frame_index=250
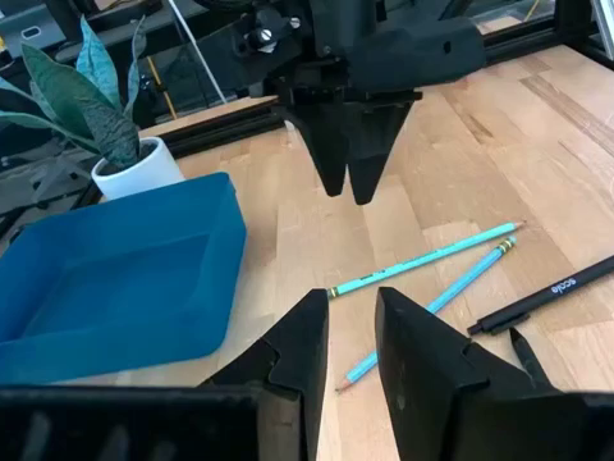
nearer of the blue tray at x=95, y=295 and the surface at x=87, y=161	The blue tray at x=95, y=295.
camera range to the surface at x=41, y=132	2784 mm.
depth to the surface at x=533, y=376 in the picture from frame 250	248 mm.
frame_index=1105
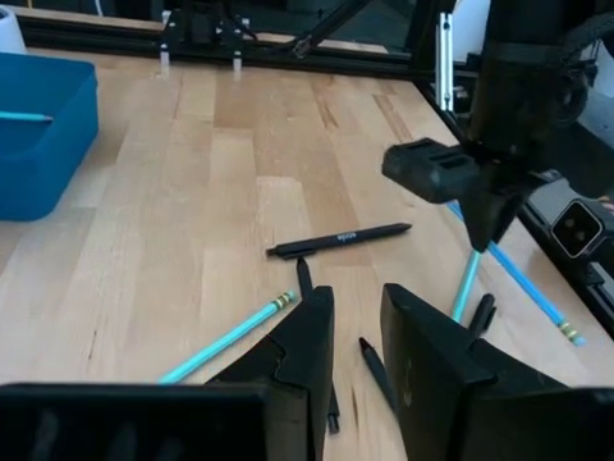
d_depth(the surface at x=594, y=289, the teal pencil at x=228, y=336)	82 mm.
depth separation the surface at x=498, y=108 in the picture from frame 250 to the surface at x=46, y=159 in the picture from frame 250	2454 mm.
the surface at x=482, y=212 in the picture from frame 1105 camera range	300 mm.
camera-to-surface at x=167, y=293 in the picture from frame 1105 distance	306 mm.
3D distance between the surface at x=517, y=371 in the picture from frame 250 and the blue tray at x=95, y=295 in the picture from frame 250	470 mm.
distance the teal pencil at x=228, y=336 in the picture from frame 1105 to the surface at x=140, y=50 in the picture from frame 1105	532 mm.
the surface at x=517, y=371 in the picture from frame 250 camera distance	63 mm.
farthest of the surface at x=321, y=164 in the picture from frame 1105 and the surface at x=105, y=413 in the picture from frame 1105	The surface at x=321, y=164 in the picture from frame 1105.
